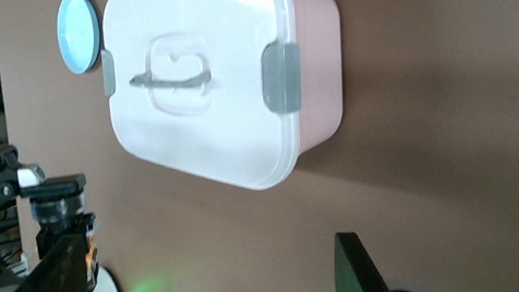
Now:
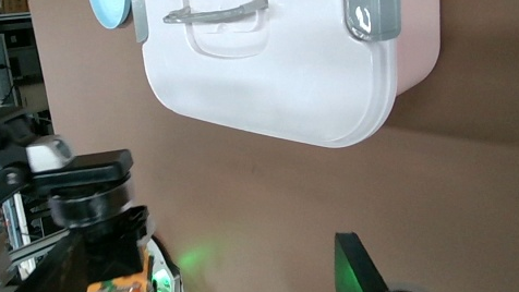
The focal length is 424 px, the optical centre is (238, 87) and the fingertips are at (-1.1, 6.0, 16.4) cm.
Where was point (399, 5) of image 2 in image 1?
[300, 89]
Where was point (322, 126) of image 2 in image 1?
[248, 172]
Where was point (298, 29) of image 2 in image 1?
[231, 99]
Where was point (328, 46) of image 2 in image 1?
[252, 113]
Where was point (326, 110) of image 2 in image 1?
[250, 160]
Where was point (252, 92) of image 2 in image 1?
[197, 142]
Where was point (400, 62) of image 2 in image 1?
[305, 126]
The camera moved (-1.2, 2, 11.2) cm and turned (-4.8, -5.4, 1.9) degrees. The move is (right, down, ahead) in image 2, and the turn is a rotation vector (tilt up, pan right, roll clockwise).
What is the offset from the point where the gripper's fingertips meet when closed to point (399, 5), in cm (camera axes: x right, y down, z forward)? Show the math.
Match in image 1: (300, 89)
Lens distortion: small
With the camera's turn undone = (300, 89) rotated by (4.8, 5.4, -1.9) degrees = (341, 50)
Shift in x = 341 − 399 = -58 px
Pixels from centre = 341 − 238 = 103 px
Depth = (focal length × move right − pixels from centre × move ahead) / shift = (424 × (-1.2) − 103 × 11.2) / (-58) = (-508.8 − 1153.6) / (-58) = -1662.4 / (-58) = 28.7 cm
Right of the camera ≈ 11.0 cm
Down from the camera ≈ -5.6 cm
Offset = (right, down, depth) − fingertips = (11.0, -5.6, 28.7) − (-1.1, 6.0, 16.4) = (12.1, -11.6, 12.3) cm
Between the fingers? no
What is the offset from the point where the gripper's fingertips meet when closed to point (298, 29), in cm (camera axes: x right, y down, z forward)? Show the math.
Match in image 1: (231, 99)
Lens distortion: small
With the camera's turn undone = (231, 99) rotated by (4.8, 5.4, -1.9) degrees = (271, 63)
Shift in y = 63 − 29 = 34 px
Pixels from centre = 63 − 87 = -24 px
Depth = (focal length × move down − pixels from centre × move ahead) / shift = (424 × 2 − (-24) × 11.2) / 34 = (848 − (-268.8)) / 34 = 1116.8 / 34 = 32.8 cm
Right of the camera = (x − centre x) × depth / focal length = (298 − 238) × 32.8 / 424 = 4.6 cm
Down from the camera = (y − centre y) × depth / focal length = (29 − 87) × 32.8 / 424 = -4.5 cm
Offset = (right, down, depth) − fingertips = (4.6, -4.5, 32.8) − (-1.1, 6.0, 16.4) = (5.7, -10.5, 16.4) cm
Between the fingers? no
